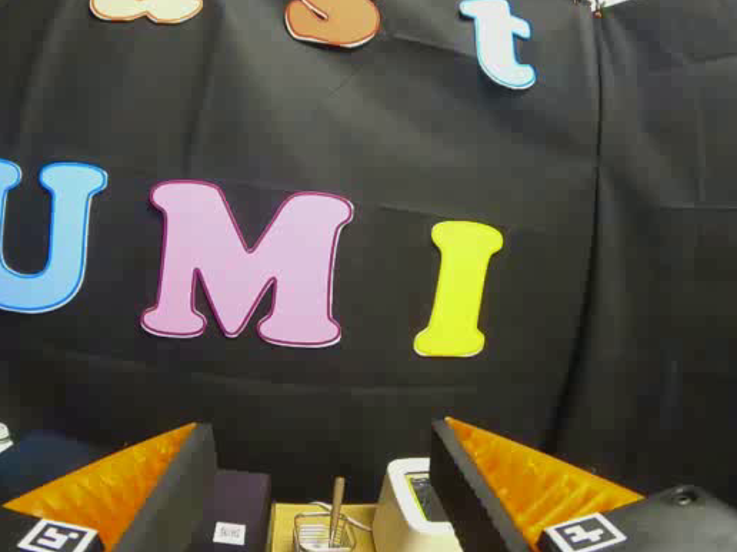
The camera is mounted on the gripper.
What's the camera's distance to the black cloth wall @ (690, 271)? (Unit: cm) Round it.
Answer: 82 centimetres
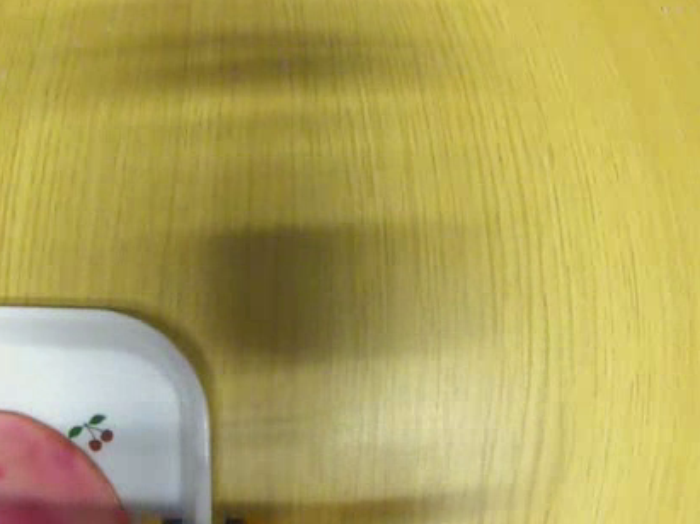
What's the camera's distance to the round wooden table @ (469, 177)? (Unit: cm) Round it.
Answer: 16 centimetres
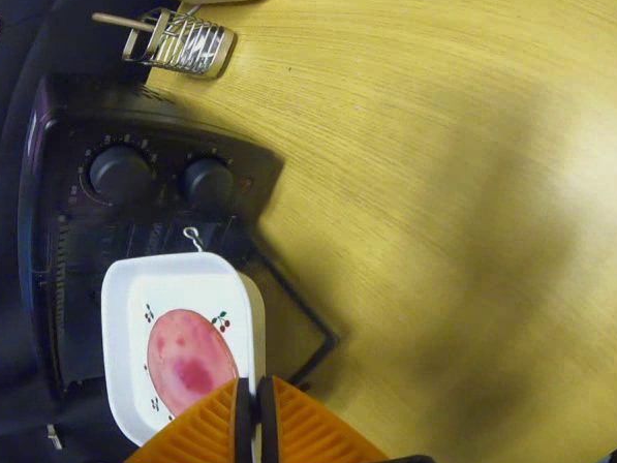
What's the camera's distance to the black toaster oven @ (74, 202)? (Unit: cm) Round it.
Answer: 17 centimetres
